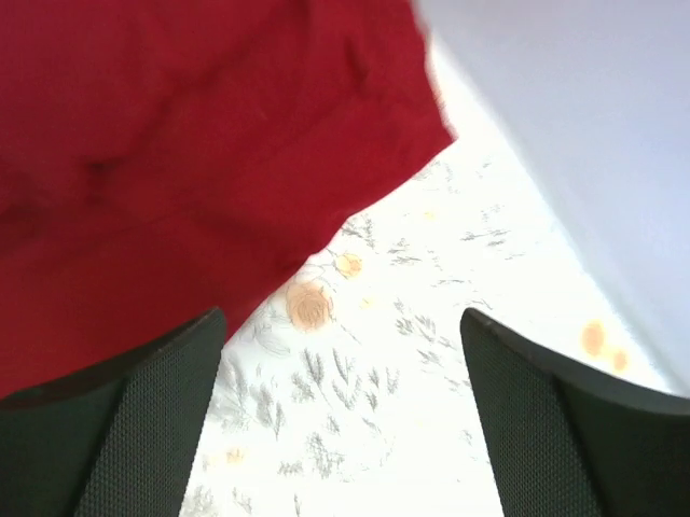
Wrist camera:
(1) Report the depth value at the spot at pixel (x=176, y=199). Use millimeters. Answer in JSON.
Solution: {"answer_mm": 252}
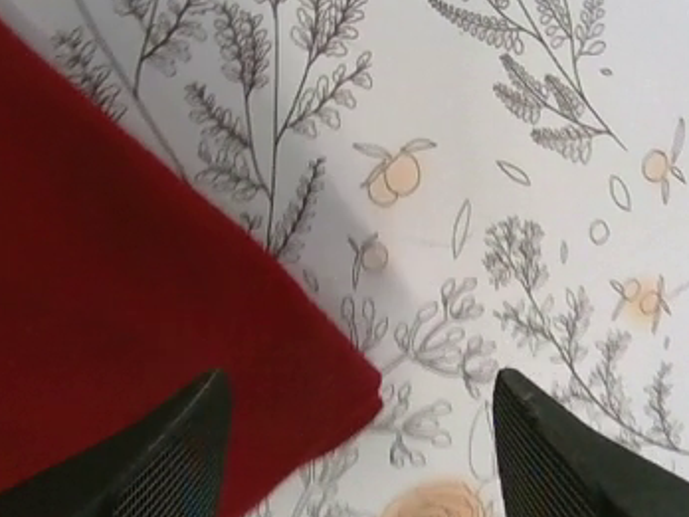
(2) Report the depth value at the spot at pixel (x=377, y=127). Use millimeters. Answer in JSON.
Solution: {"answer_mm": 172}
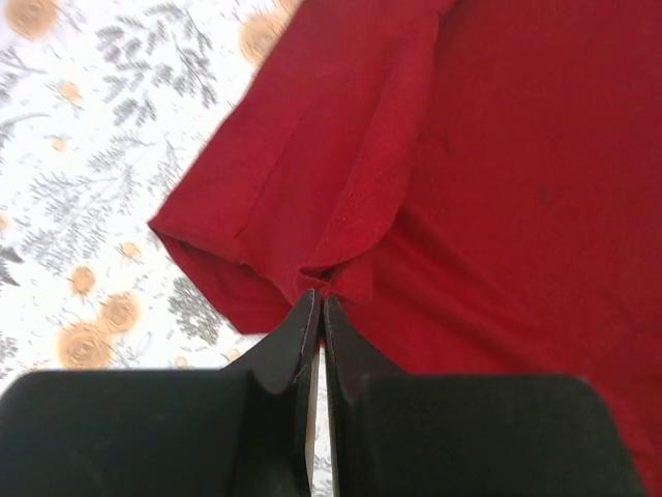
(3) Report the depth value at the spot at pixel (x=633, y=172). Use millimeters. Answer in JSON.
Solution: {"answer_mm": 303}
